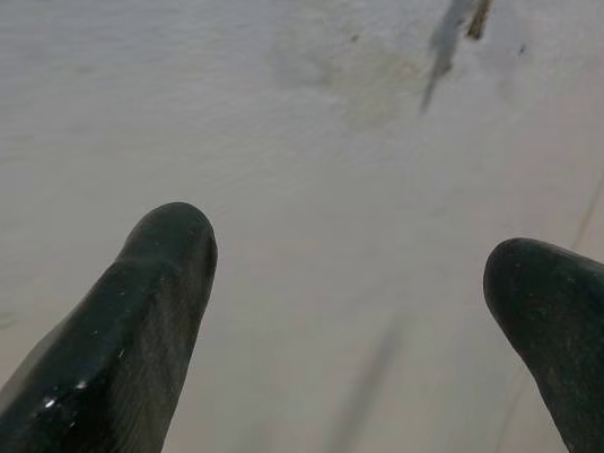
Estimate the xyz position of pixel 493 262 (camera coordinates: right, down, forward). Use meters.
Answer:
(0.043, 0.008, 0.101)

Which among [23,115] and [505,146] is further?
[505,146]

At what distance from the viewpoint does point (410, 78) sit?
24.4 centimetres

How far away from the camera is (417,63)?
0.240 metres

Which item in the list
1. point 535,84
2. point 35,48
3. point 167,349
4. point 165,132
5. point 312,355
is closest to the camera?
point 167,349

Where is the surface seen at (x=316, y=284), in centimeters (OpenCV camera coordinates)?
(1.0, 3.9, 31.5)

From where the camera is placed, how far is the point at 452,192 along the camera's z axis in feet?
0.999

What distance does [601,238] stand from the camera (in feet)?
1.295

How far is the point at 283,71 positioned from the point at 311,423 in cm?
32.5

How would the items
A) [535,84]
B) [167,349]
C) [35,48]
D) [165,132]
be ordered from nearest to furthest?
[167,349] → [35,48] → [165,132] → [535,84]

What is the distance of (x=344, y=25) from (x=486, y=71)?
0.306ft

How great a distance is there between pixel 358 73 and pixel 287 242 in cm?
10.9

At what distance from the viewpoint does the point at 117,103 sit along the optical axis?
8.13 inches

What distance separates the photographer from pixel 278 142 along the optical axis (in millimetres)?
243

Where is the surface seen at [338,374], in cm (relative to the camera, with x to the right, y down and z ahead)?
(3.0, 12.5, 39.0)

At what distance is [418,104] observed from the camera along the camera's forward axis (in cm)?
25.5

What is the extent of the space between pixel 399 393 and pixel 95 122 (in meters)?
0.363

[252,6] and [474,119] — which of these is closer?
[252,6]

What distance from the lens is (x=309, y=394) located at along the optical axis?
0.395m

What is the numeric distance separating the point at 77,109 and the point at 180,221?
141 millimetres

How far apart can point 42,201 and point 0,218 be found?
2.0 centimetres

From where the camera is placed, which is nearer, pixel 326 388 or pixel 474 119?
pixel 474 119

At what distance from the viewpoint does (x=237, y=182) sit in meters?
0.249
